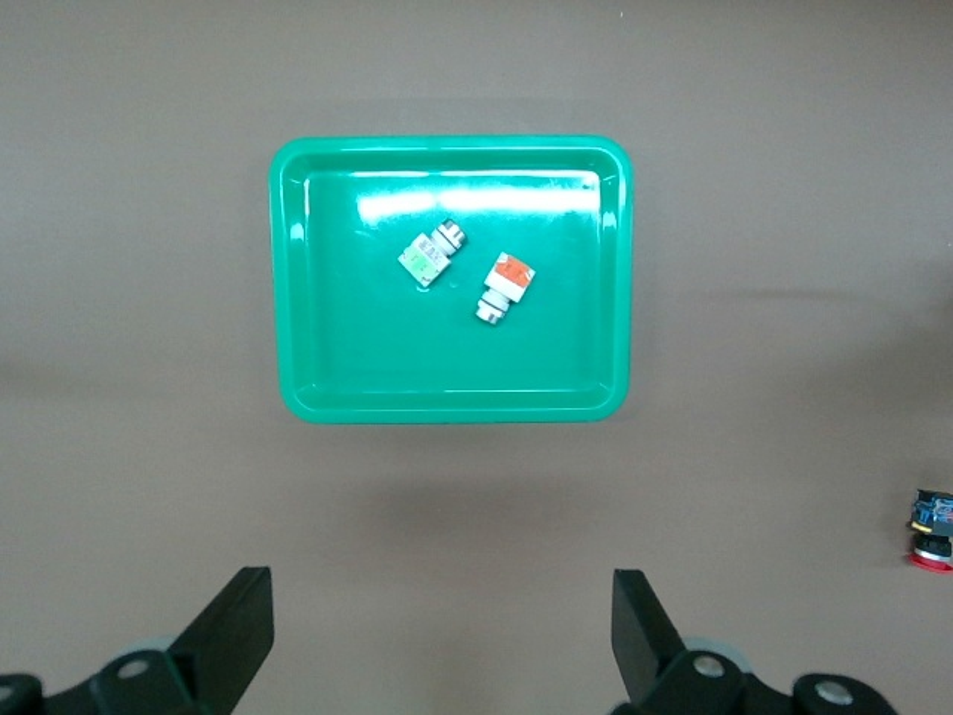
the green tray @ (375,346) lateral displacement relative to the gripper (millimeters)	left: 94
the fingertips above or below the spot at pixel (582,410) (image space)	below
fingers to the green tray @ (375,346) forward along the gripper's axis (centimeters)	41.2
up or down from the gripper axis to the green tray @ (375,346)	up
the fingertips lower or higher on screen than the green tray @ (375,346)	lower
